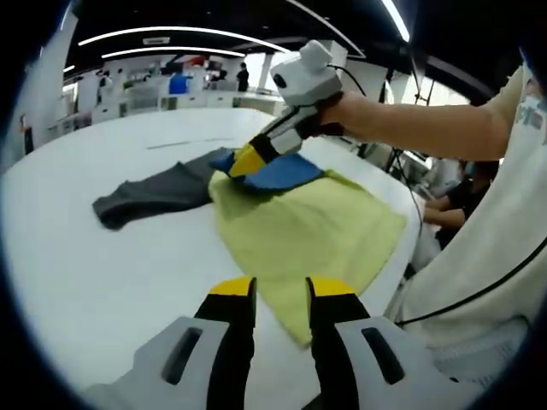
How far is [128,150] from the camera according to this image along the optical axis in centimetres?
34.5

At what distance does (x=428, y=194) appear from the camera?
125.1 cm

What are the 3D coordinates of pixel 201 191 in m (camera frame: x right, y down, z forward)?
(-0.133, -0.018, 0.283)

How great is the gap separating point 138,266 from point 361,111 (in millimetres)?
323

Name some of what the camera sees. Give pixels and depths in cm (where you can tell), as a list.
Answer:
- white worktop (102, 273)
- yellow-green template (308, 231): 26.7 cm

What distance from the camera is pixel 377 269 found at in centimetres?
22.9

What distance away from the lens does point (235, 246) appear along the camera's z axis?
0.709 ft

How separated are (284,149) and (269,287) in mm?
158

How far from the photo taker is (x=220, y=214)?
0.824 feet

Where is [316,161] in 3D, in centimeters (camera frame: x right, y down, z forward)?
(10.5, -11.9, 52.0)

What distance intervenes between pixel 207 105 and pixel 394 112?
96.20 inches

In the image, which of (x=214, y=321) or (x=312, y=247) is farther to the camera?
(x=312, y=247)

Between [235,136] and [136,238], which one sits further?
[235,136]

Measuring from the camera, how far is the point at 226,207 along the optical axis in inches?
10.44

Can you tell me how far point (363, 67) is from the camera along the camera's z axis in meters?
3.485

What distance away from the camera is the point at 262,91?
166.96 inches

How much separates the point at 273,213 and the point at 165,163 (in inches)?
10.39

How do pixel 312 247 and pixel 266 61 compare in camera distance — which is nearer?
pixel 312 247
